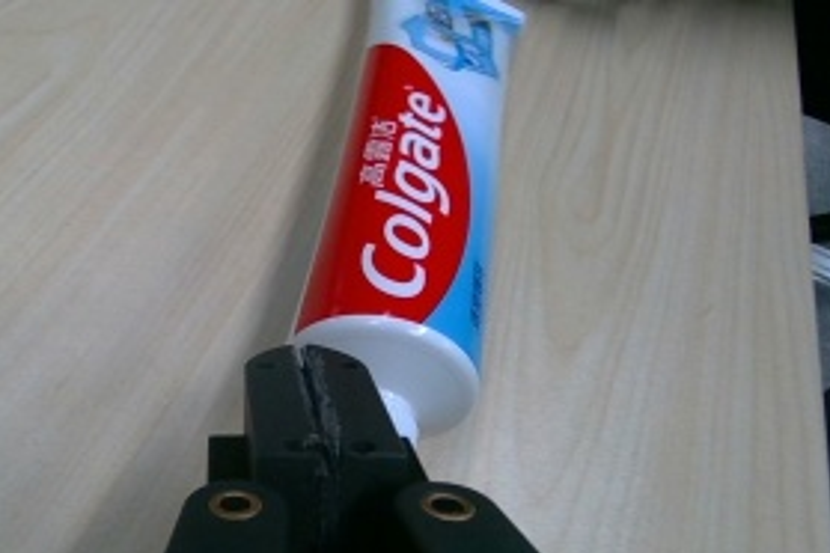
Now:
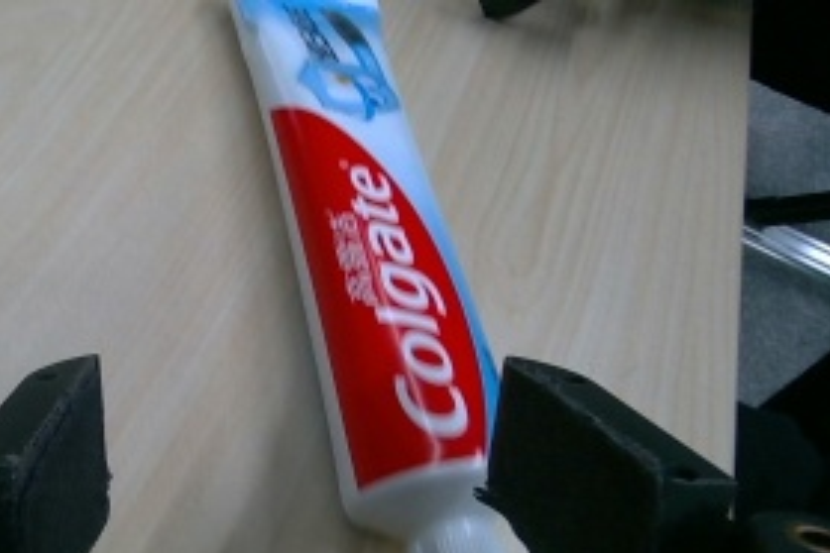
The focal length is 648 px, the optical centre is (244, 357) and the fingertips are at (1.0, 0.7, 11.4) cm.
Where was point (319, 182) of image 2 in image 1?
[379, 97]
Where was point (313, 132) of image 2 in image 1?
[395, 62]
